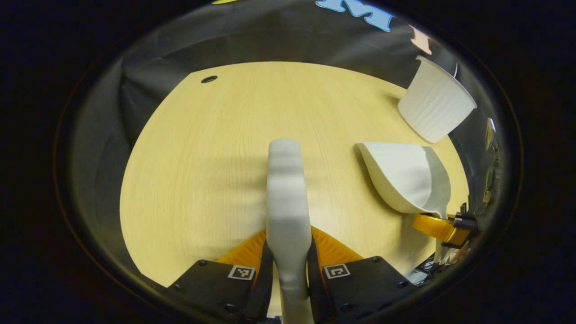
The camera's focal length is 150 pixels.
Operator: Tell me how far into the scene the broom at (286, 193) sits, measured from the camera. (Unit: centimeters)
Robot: Approximately 12.3 centimeters.
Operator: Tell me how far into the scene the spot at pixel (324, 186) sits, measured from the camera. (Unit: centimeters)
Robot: Approximately 20.5 centimeters.
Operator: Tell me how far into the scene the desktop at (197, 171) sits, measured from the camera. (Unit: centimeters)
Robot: Approximately 19.8 centimeters.
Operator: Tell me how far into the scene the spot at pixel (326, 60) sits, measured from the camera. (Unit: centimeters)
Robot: Approximately 45.9 centimeters.
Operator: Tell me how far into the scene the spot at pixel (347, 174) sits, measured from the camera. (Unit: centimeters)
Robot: Approximately 21.7 centimeters.
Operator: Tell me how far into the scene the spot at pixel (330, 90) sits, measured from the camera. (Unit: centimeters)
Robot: Approximately 33.6 centimeters.
